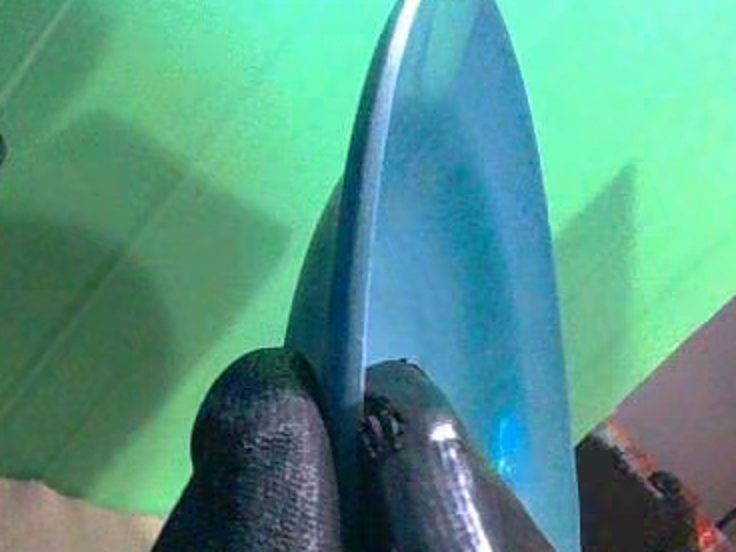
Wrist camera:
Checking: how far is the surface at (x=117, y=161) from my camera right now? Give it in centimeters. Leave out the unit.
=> 32.3
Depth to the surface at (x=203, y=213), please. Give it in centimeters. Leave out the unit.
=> 35.8
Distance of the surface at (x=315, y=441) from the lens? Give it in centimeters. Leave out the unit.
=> 7.1
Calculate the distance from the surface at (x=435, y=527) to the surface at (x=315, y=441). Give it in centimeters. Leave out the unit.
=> 1.3
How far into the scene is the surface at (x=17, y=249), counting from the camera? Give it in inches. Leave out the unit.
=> 12.6
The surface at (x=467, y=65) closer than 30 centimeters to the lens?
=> Yes.
